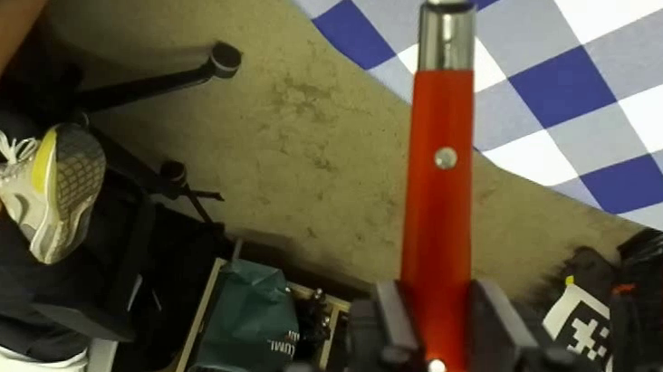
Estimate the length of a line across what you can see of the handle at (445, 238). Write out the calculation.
True span ≈ 1.6 cm
Endpoints: (403, 238), (470, 239)
Span in the image = √((470 − 403)² + (239 − 238)²) = 67 px
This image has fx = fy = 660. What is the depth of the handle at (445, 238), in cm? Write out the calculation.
Depth = focal length × true span ÷ span in the image = 660 × 1.6 ÷ 67 = 15.8 cm
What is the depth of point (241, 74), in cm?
137.3
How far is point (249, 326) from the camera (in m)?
1.659
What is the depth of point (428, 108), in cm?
15.4
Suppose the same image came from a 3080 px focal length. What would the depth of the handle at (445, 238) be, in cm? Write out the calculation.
Depth = focal length × true span ÷ span in the image = 3080 × 1.6 ÷ 67 = 73.6 cm
